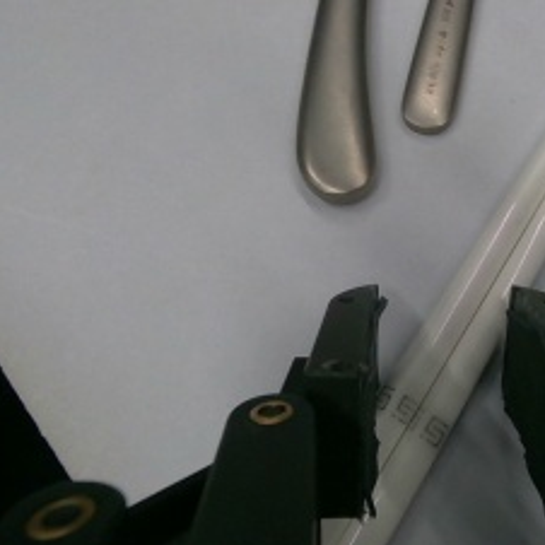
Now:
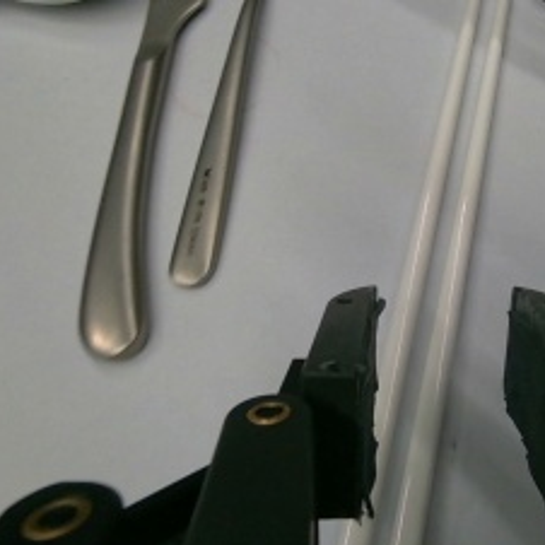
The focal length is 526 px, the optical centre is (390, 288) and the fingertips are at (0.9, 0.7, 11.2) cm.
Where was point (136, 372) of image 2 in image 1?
[361, 220]
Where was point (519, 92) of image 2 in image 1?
out of view
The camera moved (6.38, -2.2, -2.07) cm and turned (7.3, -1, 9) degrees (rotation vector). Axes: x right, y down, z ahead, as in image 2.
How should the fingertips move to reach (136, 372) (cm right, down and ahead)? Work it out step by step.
Match in image 1: (361, 220)
Lens distortion: small
Without the rotation = (361, 220) rotated by (-7.3, 1, -9) degrees = (365, 292)
Disparity in x = 365 - 136 = 229 px
Pixels from centre = 365 - 390 = -25 px
Depth = (focal length · move right - pixels from centre · move ahead) / disparity = (526 · 6.38 - (-25) · (-2.07)) / 229 = (3355.88 - 51.75) / 229 = 3304.13 / 229 = 14.4 cm
Right of the camera = (x - centre x) · depth / focal length = (136 - 390) · 14.4 / 526 = -7.0 cm
Down from the camera = (y - centre y) · depth / focal length = (372 - 288) · 14.4 / 526 = 2.3 cm
From the fingertips = (right, down, depth) - fingertips = (-7.0, 2.3, 14.4) - (0.9, 0.7, 11.2) = (-7.9, 1.6, 3.2) cm
If I closed now, would that point be between the fingertips? no
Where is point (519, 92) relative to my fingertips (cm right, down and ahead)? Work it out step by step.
Match in image 1: out of view, so can't triangulate
Depth by eye ≈ 16.9 cm
Right of the camera = (x - centre x) · depth / focal length = (519 - 390) · 16.9 / 526 = 4.1 cm
Down from the camera = (y - centre y) · depth / focal length = (92 - 288) · 16.9 / 526 = -6.3 cm
From the fingertips = (right, down, depth) - fingertips = (4.1, -6.3, 16.9) - (0.9, 0.7, 11.2) = (3.2, -7.0, 5.7) cm
If I closed now, would that point be between the fingertips? no
